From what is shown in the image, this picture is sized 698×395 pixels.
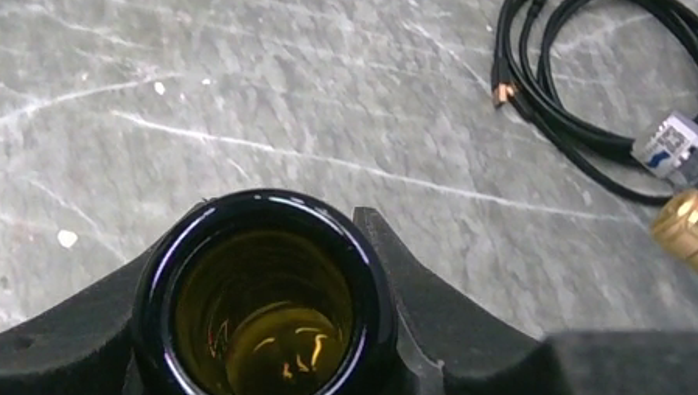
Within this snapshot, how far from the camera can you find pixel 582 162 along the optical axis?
0.438m

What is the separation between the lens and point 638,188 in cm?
44.4

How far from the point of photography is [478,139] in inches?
17.19

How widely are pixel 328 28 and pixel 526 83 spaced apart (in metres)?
0.135

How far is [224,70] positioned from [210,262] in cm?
34.0

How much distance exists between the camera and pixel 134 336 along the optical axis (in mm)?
86

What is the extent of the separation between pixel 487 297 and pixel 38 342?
349 millimetres

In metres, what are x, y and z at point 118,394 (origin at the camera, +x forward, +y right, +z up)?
(0.077, -0.026, -0.022)

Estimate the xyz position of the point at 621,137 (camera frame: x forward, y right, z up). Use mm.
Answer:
(434, 171, 39)

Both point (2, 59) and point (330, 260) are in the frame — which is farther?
point (2, 59)

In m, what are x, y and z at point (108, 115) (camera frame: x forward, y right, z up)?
(0.400, -0.147, 0.050)

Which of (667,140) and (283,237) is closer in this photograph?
(283,237)

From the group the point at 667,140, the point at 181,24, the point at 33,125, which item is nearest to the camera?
the point at 667,140

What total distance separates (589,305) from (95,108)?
1.046ft

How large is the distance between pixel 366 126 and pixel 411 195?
0.171ft

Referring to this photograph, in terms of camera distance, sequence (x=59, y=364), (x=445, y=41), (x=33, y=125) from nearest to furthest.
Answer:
(x=59, y=364) < (x=33, y=125) < (x=445, y=41)

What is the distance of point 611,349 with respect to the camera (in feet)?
0.115

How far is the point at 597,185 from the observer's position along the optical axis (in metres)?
0.440

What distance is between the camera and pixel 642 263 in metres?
0.428

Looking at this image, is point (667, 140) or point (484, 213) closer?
point (667, 140)

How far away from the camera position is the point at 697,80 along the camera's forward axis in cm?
48.3

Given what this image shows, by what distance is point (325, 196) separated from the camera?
40.7 centimetres

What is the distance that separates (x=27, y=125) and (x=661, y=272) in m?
0.395
